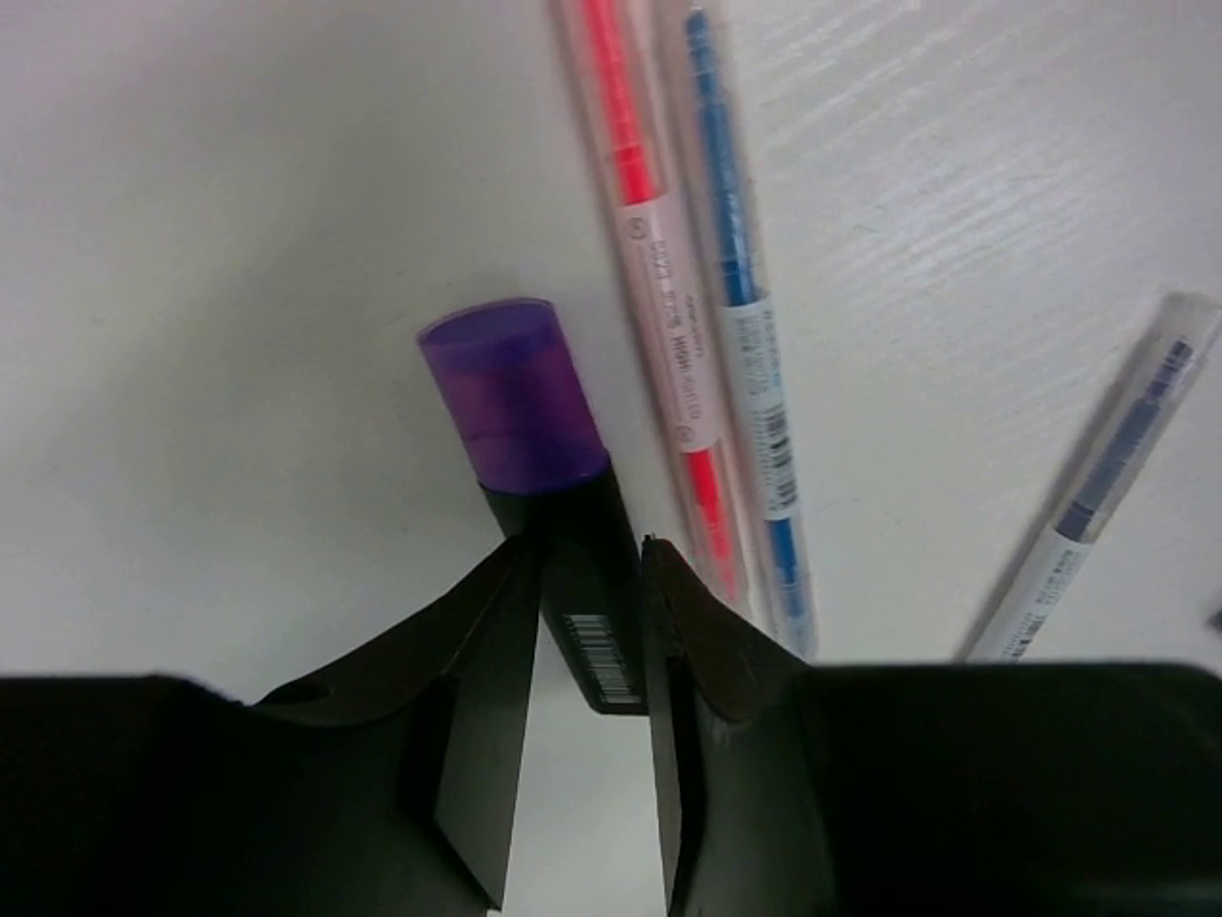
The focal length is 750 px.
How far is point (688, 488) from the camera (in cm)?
15.8
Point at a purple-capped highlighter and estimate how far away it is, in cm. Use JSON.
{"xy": [499, 358], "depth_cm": 12.5}
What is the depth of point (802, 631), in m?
0.184
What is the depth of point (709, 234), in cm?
13.0
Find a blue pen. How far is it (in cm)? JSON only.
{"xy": [749, 329], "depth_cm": 13.9}
